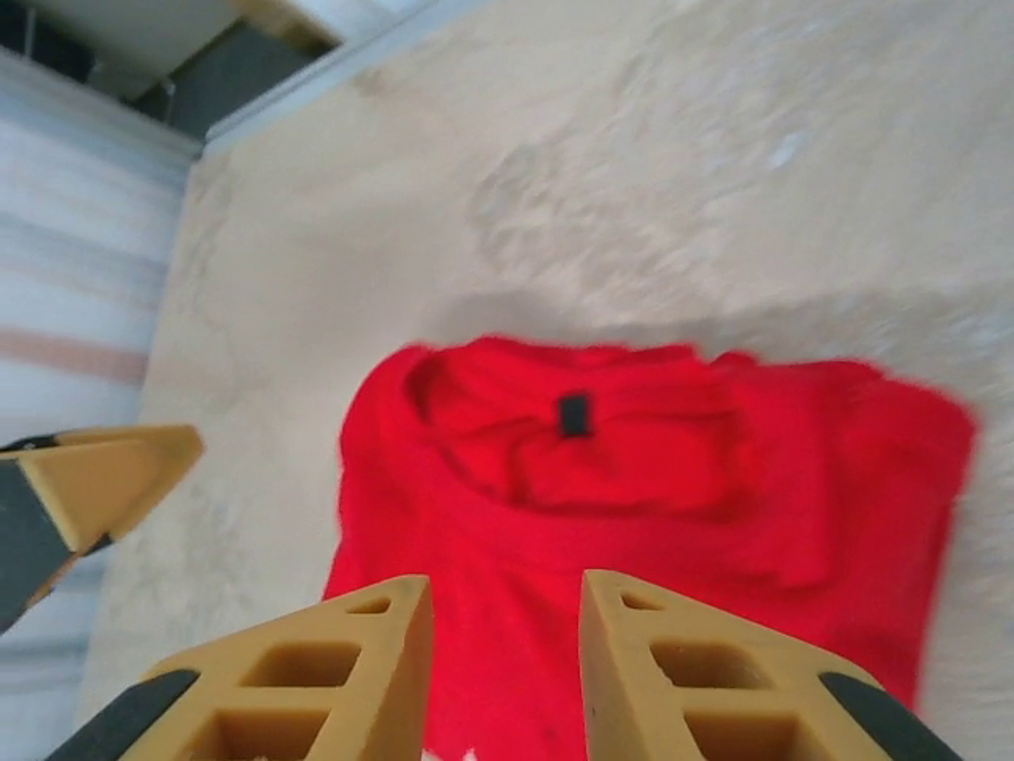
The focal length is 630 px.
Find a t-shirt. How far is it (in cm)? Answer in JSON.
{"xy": [777, 492], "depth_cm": 18.3}
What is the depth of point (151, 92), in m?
3.46
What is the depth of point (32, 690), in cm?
61.9
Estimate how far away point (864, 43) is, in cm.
23.6
